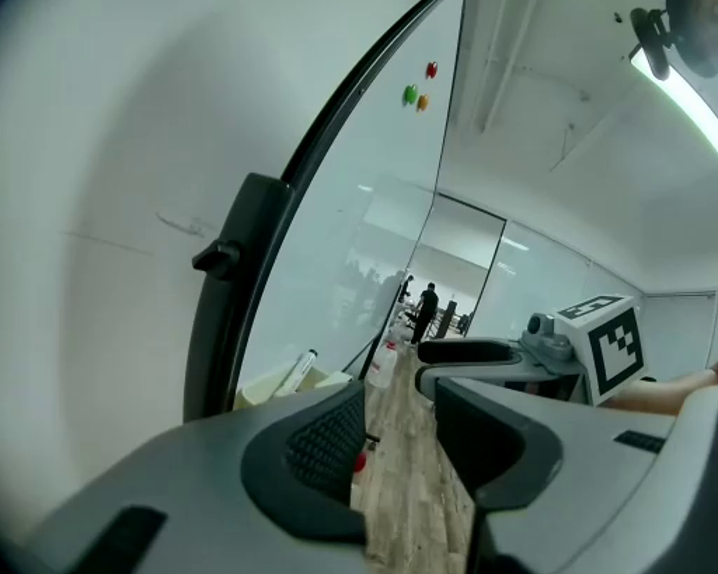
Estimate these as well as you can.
Q: what's the real distance the spot at (x=243, y=354) to the spot at (x=431, y=414)
A: About 8.2 feet apart.
Q: depth from camera for the spot at (x=513, y=288)
A: Estimated at 6.6 feet.
Q: depth from camera for the spot at (x=574, y=250)
A: I'd say 5.8 feet.
Q: Which is further into the scene, the spot at (x=391, y=354) or the spot at (x=243, y=354)?
A: The spot at (x=391, y=354).
Q: Between the spot at (x=236, y=306) and the spot at (x=431, y=414), what's closest to the camera?
A: the spot at (x=236, y=306)
Q: How much distance separates the camera from the spot at (x=572, y=235)?
A: Roughly 5.8 feet from the viewpoint.
Q: Taking depth into account, what's the distance between the spot at (x=513, y=288) and the spot at (x=572, y=235)?
A: It comes to 3.6 feet.
